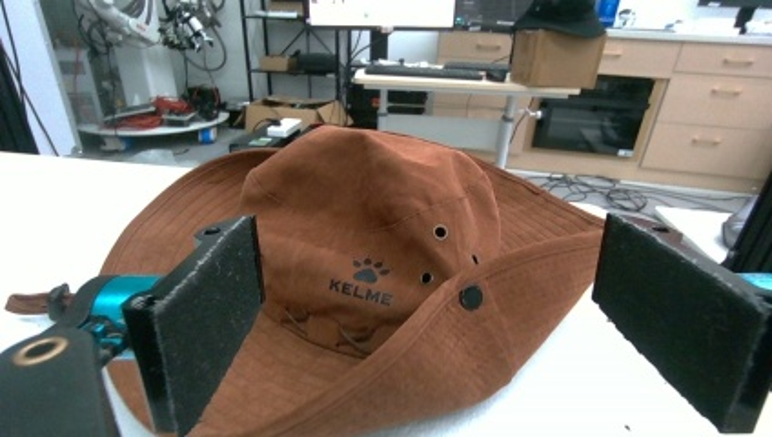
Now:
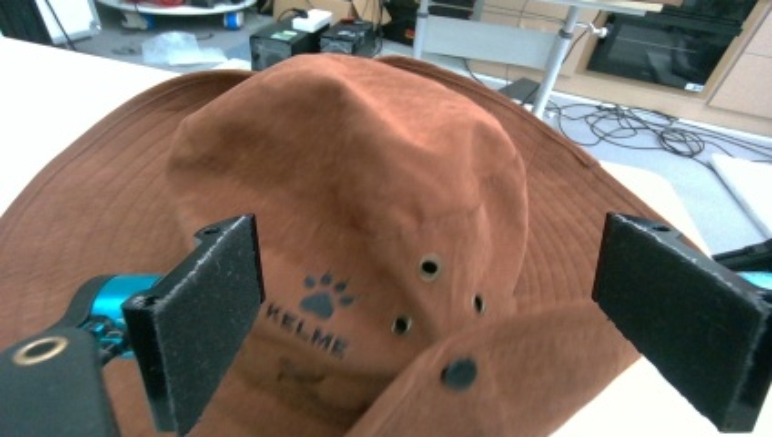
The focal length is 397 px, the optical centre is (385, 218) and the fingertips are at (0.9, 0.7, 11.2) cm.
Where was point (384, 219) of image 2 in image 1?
[406, 207]
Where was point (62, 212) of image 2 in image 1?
[148, 254]
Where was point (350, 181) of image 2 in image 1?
[377, 192]
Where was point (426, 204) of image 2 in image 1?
[432, 194]
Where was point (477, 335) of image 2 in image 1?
[479, 269]
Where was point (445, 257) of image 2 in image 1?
[449, 225]
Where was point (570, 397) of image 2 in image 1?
[547, 309]
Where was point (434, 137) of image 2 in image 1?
[429, 159]
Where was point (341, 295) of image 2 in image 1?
[380, 269]
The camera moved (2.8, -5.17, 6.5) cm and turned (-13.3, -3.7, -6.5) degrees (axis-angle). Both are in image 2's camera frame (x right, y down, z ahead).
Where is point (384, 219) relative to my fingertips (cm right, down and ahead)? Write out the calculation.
Match in image 1: (406, 207)
Lens distortion: small
Without the rotation = (406, 207) rotated by (13.3, 3.7, 6.5) degrees = (440, 116)
Parallax in y = 116 - 219 = -103 px
Pixels from centre = 116 - 218 = -102 px
Depth = (focal length × move down - pixels from centre × move ahead) / parallax = (397 × (-5.17) - (-102) × 6.5) / (-103) = (-2052.49 - (-663)) / (-103) = -1389.49 / (-103) = 13.5 cm
Right of the camera = (x - centre x) × depth / focal length = (384 - 385) × 13.5 / 397 = 0.0 cm
Down from the camera = (y - centre y) × depth / focal length = (219 - 218) × 13.5 / 397 = 0.0 cm
Offset = (right, down, depth) - fingertips = (0.0, 0.0, 13.5) - (0.9, 0.7, 11.2) = (-0.9, -0.7, 2.3) cm
Is that point where the fingertips would close? no
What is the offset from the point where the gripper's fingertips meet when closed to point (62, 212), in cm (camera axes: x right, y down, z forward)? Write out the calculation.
Match in image 1: (148, 254)
Lens distortion: small
Without the rotation = (148, 254) rotated by (13.3, 3.7, 6.5) degrees = (181, 137)
Parallax in x = 181 - 62 = 119 px
Pixels from centre = 181 - 385 = -204 px
Depth = (focal length × move right - pixels from centre × move ahead) / parallax = (397 × 2.8 - (-204) × 6.5) / 119 = (1111.6 - (-1326)) / 119 = 2437.6 / 119 = 20.5 cm
Right of the camera ≈ -16.9 cm
Down from the camera ≈ -0.3 cm
Offset = (right, down, depth) - fingertips = (-16.9, -0.3, 20.5) - (0.9, 0.7, 11.2) = (-17.8, -1.0, 9.3) cm
Is that point where the fingertips would close? no
